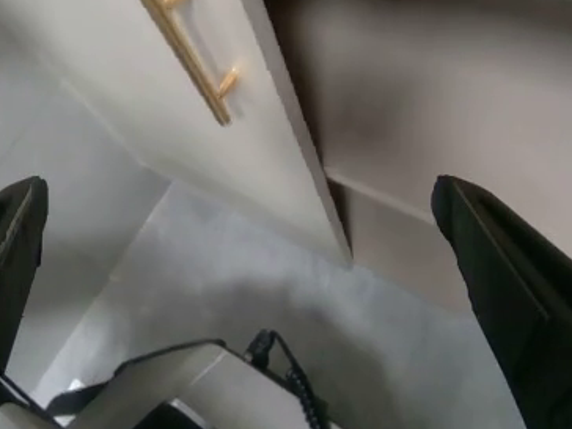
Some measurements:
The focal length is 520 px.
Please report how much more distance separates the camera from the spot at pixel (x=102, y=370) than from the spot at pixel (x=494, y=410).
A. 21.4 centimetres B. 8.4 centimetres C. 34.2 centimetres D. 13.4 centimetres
A. 21.4 centimetres
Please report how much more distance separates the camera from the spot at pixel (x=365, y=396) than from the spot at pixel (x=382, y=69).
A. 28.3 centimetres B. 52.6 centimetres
A. 28.3 centimetres
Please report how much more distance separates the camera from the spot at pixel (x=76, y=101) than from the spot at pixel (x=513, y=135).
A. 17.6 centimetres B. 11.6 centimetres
A. 17.6 centimetres
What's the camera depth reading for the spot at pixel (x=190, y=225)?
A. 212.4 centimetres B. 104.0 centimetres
B. 104.0 centimetres
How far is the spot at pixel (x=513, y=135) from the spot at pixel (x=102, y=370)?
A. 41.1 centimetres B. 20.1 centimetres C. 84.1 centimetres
C. 84.1 centimetres
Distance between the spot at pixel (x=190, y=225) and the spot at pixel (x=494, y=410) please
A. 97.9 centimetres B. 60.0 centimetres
B. 60.0 centimetres
